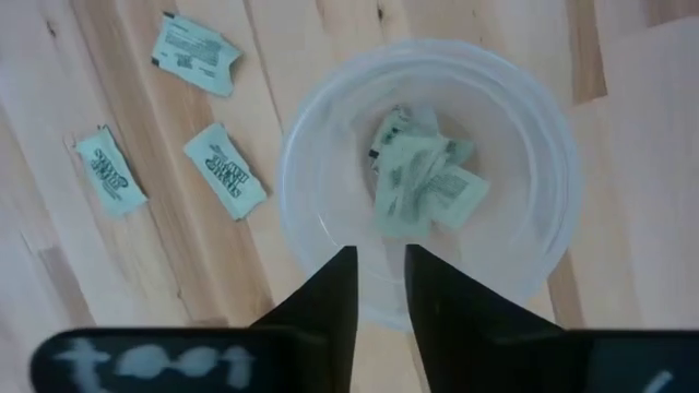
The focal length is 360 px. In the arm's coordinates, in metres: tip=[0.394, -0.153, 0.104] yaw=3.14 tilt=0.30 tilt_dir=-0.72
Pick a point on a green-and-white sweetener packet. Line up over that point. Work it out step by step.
Green-and-white sweetener packet: at (421, 188)
Going straight down, the gripper lands at: (408, 207)
Gap right in the picture: about 0.007 m
Gap up in the picture: about 0.011 m
Picture right, in the arm's axes = (cos(yaw), sin(yaw)) = (cos(3.14), sin(3.14)) = (-1.000, 0.002)
Picture up, in the arm's axes = (-sin(yaw), cos(yaw)) = (-0.002, -1.000)
Move = gap right * picture right + gap up * picture up = 0.007 * (-1.000, 0.002) + 0.011 * (-0.002, -1.000) = (-0.007, -0.011) m
New position = tip + move = (0.394, -0.153) + (-0.007, -0.011) = (0.387, -0.164) m
Length of the move = sqrt((-0.007)^2 + (-0.011)^2) = 0.013 m
Already lined up (within 0.02 m)? 0.013 < 0.02, so yes
